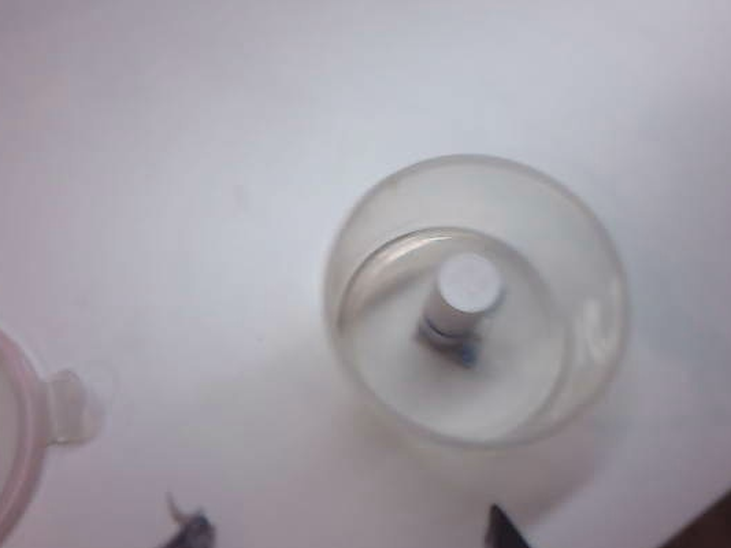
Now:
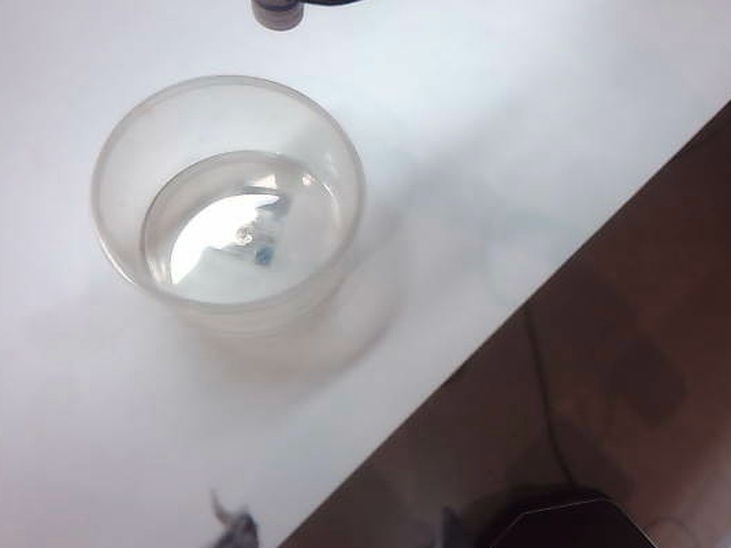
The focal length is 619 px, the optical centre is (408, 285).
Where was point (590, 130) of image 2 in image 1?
out of view
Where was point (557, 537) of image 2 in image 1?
out of view
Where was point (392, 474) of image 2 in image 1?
hidden
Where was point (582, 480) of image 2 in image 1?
out of view
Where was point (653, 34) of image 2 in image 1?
out of view
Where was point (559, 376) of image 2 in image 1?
hidden
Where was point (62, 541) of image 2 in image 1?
out of view
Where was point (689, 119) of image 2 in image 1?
out of view
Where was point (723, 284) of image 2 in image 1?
out of view
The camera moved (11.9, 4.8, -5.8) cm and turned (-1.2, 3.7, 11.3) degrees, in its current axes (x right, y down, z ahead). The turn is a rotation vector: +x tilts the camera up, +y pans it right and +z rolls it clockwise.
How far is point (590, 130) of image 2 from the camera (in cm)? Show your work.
Match in image 1: out of view, so can't triangulate
Estimated depth ≈ 50.2 cm
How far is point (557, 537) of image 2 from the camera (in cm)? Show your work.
Match in image 1: out of view, so can't triangulate
Estimated depth ≈ 101.9 cm
